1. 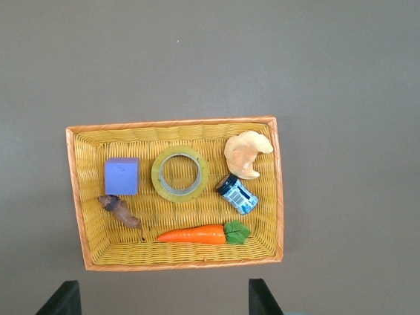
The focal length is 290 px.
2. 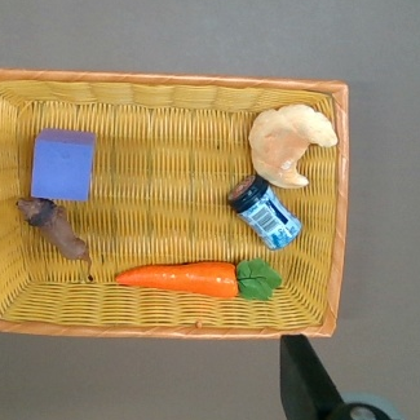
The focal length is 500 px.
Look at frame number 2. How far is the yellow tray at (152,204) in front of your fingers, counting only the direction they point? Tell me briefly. About 0.426m, forward only.
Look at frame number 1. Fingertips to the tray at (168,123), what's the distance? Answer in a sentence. It measures 0.399m.
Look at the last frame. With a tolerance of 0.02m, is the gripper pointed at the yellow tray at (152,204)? No
